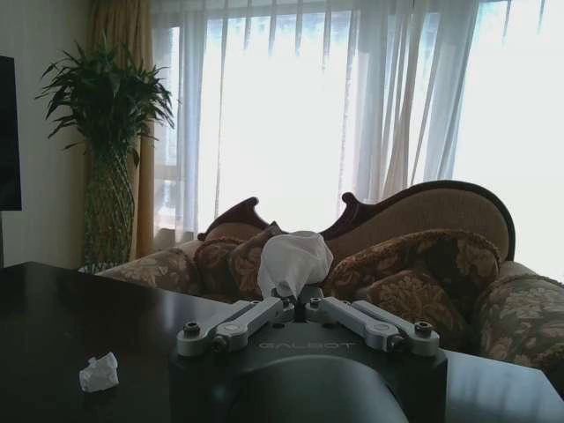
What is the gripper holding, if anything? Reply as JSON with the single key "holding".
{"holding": "crumpled white tissue"}
What is the direct line distance between the scrap located at [99, 373] and the table located at [53, 325]? Roughly is fine. Reply in plain English.
About 23 cm, straight-line.
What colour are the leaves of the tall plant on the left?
The leaves of the plant are green.
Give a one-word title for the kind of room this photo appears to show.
Lounge
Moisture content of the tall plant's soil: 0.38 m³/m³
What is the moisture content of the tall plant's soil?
0.38 m³/m³
